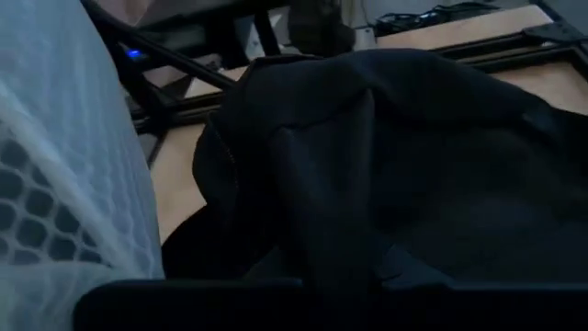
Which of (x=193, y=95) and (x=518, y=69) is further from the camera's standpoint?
(x=193, y=95)

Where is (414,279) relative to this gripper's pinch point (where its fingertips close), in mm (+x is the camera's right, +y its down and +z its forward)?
(13, 4, -51)

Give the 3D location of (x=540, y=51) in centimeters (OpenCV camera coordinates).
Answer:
(38.6, -18.2, 46.7)

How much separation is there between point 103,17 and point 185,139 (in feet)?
0.781

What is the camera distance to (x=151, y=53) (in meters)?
0.491

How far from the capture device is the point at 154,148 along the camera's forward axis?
60.3 cm

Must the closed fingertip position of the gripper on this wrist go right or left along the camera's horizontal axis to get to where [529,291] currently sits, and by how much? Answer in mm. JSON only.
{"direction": "right", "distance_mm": 18}

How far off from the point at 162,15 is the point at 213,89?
397 mm

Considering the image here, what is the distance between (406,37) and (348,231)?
62.2cm

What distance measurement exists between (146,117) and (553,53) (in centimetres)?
74.9

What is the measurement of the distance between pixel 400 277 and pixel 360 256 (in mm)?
12

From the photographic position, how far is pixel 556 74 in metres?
0.447

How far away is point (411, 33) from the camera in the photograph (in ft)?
1.990

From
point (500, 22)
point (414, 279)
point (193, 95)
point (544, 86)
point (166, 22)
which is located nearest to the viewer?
point (414, 279)

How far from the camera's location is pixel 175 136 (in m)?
0.614

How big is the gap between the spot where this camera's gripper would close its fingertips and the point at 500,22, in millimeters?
641

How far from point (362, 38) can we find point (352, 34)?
3.37 inches

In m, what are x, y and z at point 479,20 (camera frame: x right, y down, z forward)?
(0.354, -0.282, 0.573)

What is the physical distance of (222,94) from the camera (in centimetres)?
62.3

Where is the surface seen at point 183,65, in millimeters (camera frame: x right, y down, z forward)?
(-190, -170, 502)

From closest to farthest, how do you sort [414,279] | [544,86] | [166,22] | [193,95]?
[414,279] < [544,86] < [193,95] < [166,22]

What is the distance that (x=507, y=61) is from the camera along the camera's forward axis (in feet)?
1.546

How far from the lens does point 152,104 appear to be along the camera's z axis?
1.923 feet

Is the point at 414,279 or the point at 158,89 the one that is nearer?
the point at 414,279

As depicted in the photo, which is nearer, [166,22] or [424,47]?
[424,47]

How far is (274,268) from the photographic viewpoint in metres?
0.062

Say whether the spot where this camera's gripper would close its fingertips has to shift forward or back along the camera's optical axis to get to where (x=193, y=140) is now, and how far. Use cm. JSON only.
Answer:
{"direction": "forward", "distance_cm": 47.9}
